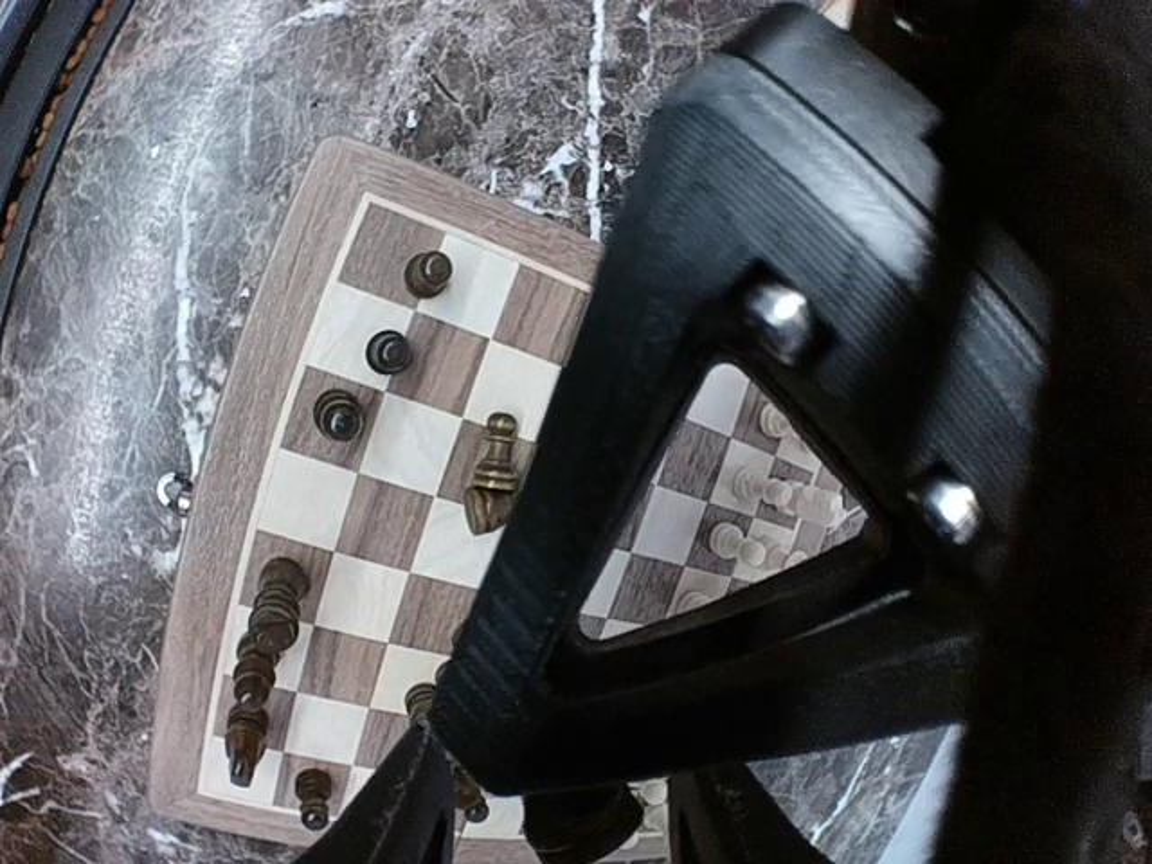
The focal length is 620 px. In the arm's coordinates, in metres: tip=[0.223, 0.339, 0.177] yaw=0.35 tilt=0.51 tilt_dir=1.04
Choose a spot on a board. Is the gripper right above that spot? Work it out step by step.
Board: pixel (366, 512)
Where the gripper would land: (561, 746)
Offset right in the picture ≈ -0.017 m
Offset up in the picture ≈ 0.009 m
Picture right, in the arm's axes = (cos(yaw), sin(yaw)) = (cos(0.35), sin(0.35)) = (0.939, 0.343)
Picture up, in the arm's axes = (-sin(yaw), cos(yaw)) = (-0.343, 0.939)
Move = offset right * picture right + offset up * picture up = -0.017 * (0.939, 0.343) + 0.009 * (-0.343, 0.939) = (-0.019, 0.003) m
Goal = tip + move = (0.223, 0.339) + (-0.019, 0.003) = (0.204, 0.342) m
Length of the move = sqrt((-0.019)^2 + 0.003^2) = 0.019 m
Lined up (within 0.02 m)? 0.019 < 0.02, so yes
